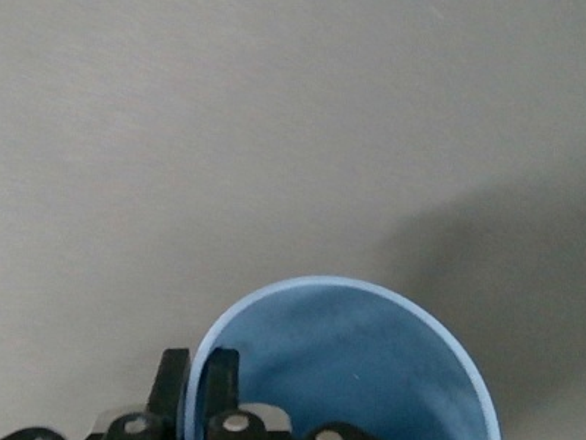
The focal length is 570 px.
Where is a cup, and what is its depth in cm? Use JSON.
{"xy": [350, 370], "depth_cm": 18.3}
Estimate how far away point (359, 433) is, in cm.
11.3
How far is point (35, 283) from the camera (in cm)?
30.4
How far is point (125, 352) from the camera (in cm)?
29.7
